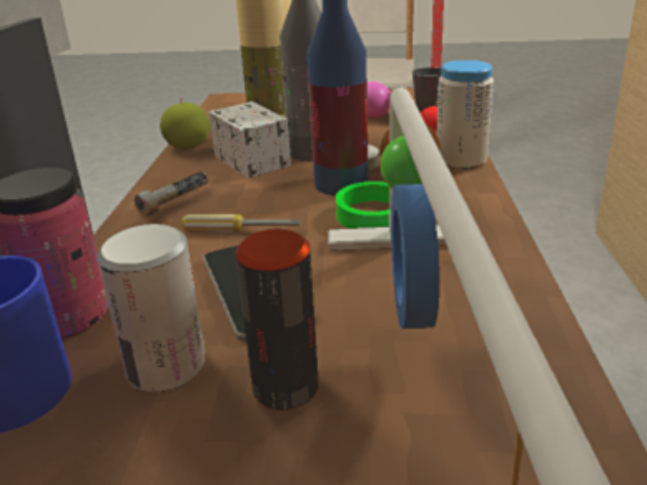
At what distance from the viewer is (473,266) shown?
295 millimetres

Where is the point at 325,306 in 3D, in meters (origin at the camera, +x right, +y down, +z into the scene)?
(0.002, 0.060, 0.572)

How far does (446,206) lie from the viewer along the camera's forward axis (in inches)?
13.85

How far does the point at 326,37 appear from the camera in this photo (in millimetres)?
682

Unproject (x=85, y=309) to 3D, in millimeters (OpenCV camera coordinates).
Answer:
(-217, 59, 545)

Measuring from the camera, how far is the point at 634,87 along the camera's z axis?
5.682ft

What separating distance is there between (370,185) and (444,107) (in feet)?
0.550

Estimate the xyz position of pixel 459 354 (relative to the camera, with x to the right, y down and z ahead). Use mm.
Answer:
(116, 94, 505)

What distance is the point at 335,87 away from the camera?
2.300ft

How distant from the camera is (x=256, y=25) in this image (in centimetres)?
88.8

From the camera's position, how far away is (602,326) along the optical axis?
5.485ft

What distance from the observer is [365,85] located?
2.365 feet

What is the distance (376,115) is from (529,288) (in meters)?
0.536

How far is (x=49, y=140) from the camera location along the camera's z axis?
48.79 inches
